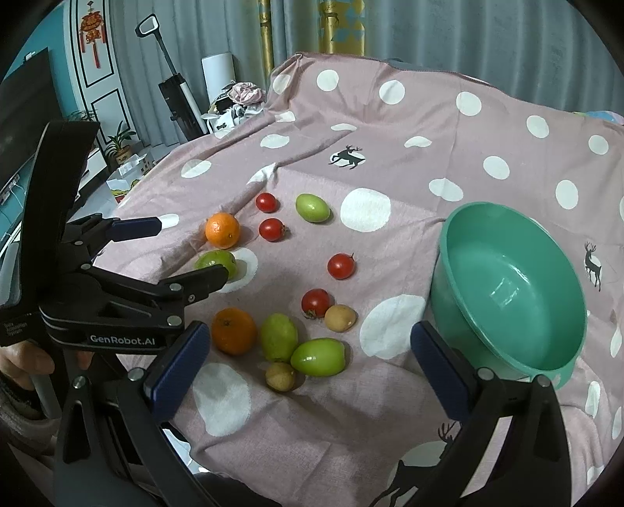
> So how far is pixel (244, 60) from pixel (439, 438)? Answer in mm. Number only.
1534
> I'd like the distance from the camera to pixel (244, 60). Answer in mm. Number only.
938
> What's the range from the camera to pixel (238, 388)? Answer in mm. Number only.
169
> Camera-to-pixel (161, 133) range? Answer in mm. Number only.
1595
